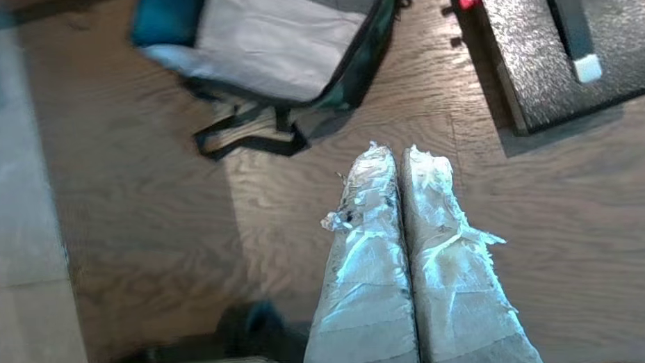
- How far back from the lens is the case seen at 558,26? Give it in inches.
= 18.7
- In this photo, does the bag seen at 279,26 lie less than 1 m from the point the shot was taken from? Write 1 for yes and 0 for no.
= 1
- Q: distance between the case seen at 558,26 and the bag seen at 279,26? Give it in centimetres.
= 40.7
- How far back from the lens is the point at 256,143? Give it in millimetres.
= 738
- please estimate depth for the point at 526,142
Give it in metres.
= 0.627
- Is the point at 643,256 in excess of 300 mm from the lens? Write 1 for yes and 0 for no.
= 1
